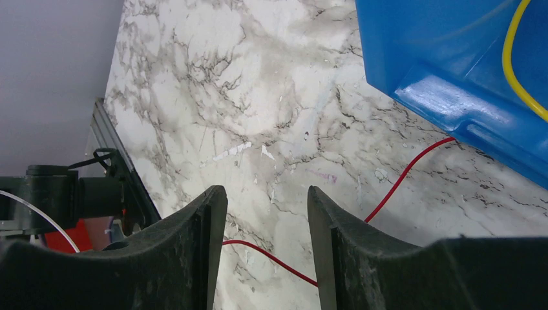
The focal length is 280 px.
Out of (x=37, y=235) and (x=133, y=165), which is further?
(x=133, y=165)

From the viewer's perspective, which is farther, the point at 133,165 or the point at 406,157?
the point at 133,165

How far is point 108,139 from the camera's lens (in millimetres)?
544

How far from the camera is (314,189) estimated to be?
0.137m

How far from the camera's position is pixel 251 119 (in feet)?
0.805

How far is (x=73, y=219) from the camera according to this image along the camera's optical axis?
0.381 metres

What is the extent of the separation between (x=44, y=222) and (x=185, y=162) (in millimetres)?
203

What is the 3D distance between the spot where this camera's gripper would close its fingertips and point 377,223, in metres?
0.069

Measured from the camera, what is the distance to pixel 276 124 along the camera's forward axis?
223 mm

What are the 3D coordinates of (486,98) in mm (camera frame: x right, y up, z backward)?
(64, 18, -84)

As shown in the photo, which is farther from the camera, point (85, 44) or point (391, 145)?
point (85, 44)

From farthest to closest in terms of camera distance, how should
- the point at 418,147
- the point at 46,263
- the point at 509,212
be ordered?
1. the point at 418,147
2. the point at 509,212
3. the point at 46,263

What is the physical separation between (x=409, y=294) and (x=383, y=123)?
0.438 ft

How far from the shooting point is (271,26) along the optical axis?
0.232 metres

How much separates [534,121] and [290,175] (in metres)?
0.150

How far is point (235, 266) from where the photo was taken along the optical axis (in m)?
0.254

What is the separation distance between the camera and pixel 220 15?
0.287 meters

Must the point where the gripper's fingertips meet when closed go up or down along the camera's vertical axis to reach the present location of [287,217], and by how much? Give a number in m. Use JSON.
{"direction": "down", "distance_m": 0.027}

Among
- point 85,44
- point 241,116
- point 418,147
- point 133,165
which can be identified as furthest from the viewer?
point 85,44

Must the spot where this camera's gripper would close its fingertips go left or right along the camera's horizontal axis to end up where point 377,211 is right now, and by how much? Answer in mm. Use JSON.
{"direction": "right", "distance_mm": 64}

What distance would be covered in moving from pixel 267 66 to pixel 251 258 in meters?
0.162

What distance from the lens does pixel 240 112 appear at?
0.839ft

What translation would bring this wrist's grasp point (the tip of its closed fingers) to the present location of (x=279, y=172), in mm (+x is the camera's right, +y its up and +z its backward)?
(8, 7, -70)

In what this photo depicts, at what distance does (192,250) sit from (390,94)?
0.090 m

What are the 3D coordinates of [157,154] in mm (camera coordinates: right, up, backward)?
(-161, 4, -381)

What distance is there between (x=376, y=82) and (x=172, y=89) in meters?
0.308

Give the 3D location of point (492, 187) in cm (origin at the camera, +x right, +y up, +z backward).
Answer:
(9.8, -1.4, -12.5)
